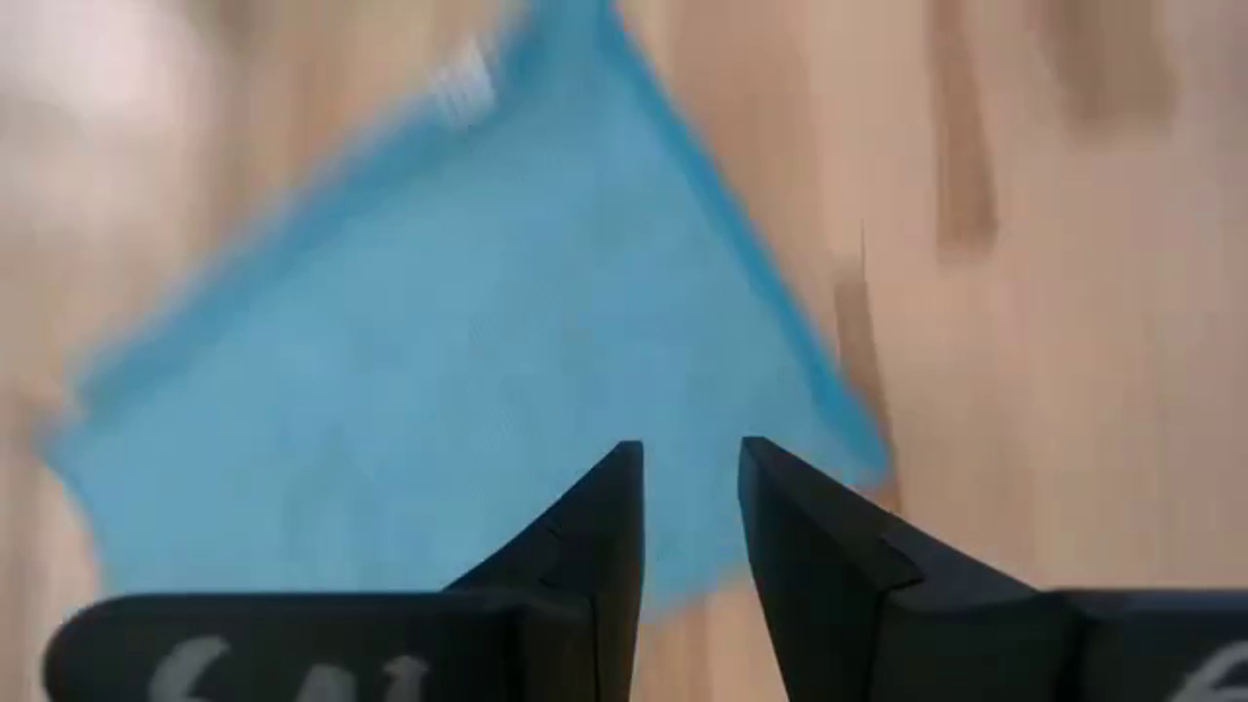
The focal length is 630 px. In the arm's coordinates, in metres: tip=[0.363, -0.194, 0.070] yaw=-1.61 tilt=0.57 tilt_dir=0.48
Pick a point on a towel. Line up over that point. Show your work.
Towel: at (451, 371)
Where the gripper would land: (747, 458)
Error right in the picture ~ -0.100 m
Error up in the picture ~ 0.029 m
Picture right, in the arm's axes = (cos(yaw), sin(yaw)) = (cos(-1.61), sin(-1.61)) = (-0.039, -0.999)
Picture up, in the arm's axes = (-sin(yaw), cos(yaw)) = (0.999, -0.039)
Move = error right * picture right + error up * picture up = -0.100 * (-0.039, -0.999) + 0.029 * (0.999, -0.039) = (0.033, 0.099) m
New position = tip + move = (0.363, -0.194) + (0.033, 0.099) = (0.396, -0.095) m
Length of the move = sqrt(0.033**2 + 0.099**2) = 0.104 m
Lined up before the move (within 0.02 m)? 0.104 >= 0.02, so no
